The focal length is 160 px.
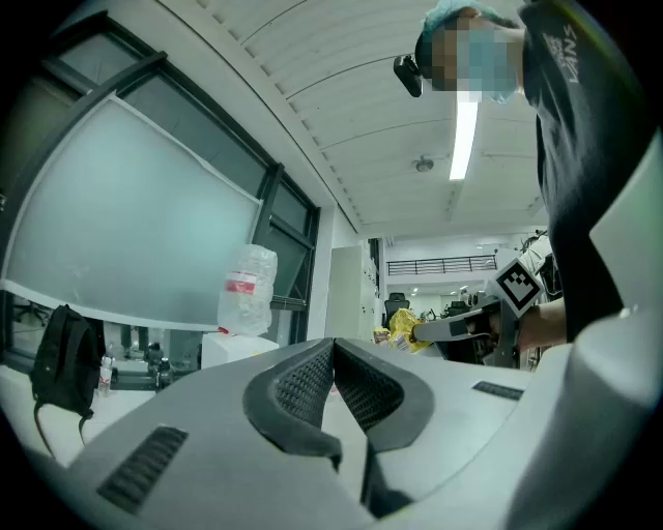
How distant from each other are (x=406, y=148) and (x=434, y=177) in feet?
2.735

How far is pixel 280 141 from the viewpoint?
1.476 meters

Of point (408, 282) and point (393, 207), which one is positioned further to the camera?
point (408, 282)

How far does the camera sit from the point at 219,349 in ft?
1.946

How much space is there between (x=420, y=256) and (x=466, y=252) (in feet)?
5.087

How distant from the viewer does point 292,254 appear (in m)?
2.188

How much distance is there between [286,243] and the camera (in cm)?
205.4

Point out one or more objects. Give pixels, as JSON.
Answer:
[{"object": "yellow packet", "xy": [402, 329]}]

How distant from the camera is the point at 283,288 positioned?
2.035 metres

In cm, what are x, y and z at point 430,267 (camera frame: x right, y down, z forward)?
(318.6, 14.3, 465.6)

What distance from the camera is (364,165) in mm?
2164

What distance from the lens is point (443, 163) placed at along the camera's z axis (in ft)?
6.188

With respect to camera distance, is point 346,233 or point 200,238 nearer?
point 200,238

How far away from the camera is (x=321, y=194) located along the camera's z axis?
7.977 feet

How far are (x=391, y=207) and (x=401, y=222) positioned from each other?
703mm

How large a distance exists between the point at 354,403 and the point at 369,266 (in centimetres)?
246.7

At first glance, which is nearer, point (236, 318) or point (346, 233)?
point (236, 318)

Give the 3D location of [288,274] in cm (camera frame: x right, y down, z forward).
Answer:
(-62.4, 16.2, 213.1)
